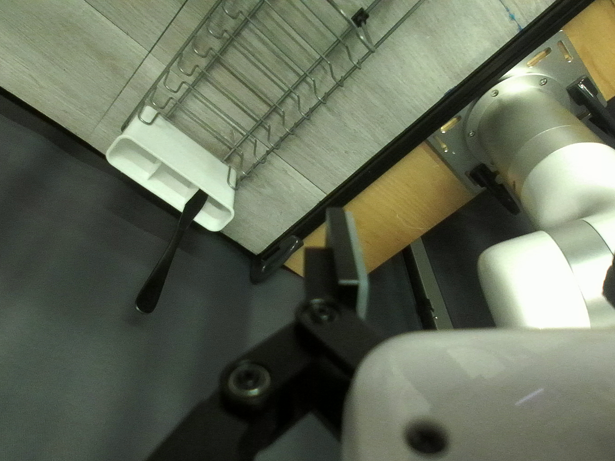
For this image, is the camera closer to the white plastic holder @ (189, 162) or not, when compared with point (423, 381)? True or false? false
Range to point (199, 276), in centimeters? 64
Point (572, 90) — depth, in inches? 21
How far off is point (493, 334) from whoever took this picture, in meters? 0.08
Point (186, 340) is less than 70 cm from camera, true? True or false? true
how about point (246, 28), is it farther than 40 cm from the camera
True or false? true
